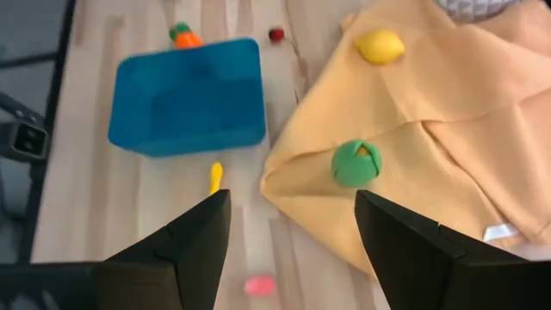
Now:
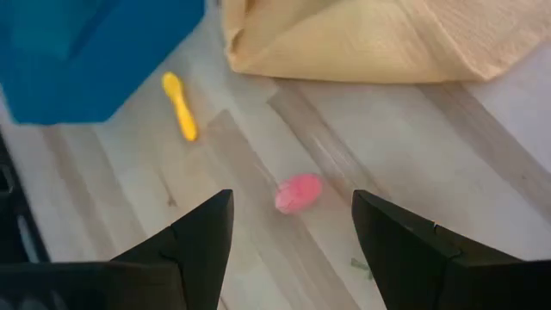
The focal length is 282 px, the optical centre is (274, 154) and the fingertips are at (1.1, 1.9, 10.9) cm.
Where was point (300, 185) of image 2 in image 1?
[262, 283]
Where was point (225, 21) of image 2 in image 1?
[271, 160]
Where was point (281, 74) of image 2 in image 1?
[285, 212]
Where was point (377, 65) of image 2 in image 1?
[335, 243]
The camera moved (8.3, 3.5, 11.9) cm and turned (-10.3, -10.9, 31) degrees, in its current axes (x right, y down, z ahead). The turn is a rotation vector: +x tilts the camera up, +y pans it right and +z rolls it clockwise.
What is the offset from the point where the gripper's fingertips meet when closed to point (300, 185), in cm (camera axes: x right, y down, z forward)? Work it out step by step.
In image 1: (262, 283)
Lens distortion: small
Without the rotation = (262, 283) rotated by (10.3, 10.9, -31) degrees = (366, 205)
Disparity in x = 366 - 300 = 66 px
Pixels from centre = 366 - 274 = 92 px
Depth = (focal length * move right - pixels from centre * move ahead) / disparity = (282 * 8.3 - 92 * 11.9) / 66 = (2340.6 - 1094.8) / 66 = 1245.8 / 66 = 18.9 cm
Right of the camera = (x - centre x) * depth / focal length = (300 - 274) * 18.9 / 282 = 1.7 cm
Down from the camera = (y - centre y) * depth / focal length = (185 - 154) * 18.9 / 282 = 2.1 cm
From the fingertips = (right, down, depth) - fingertips = (1.7, 2.1, 18.9) - (1.1, 1.9, 10.9) = (0.6, 0.2, 8.0) cm
Between the fingers? no
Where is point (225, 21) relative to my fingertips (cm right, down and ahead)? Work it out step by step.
In image 1: (271, 160)
Lens distortion: small
Without the rotation = (271, 160) rotated by (10.3, 10.9, -31) degrees = (313, 97)
Disparity in x = 313 - 225 = 88 px
Pixels from centre = 313 - 274 = 39 px
Depth = (focal length * move right - pixels from centre * move ahead) / disparity = (282 * 8.3 - 39 * 11.9) / 88 = (2340.6 - 464.1) / 88 = 1876.5 / 88 = 21.3 cm
Right of the camera = (x - centre x) * depth / focal length = (225 - 274) * 21.3 / 282 = -3.7 cm
Down from the camera = (y - centre y) * depth / focal length = (21 - 154) * 21.3 / 282 = -10.0 cm
From the fingertips = (right, down, depth) - fingertips = (-3.7, -10.0, 21.3) - (1.1, 1.9, 10.9) = (-4.8, -11.9, 10.4) cm
Between the fingers? no
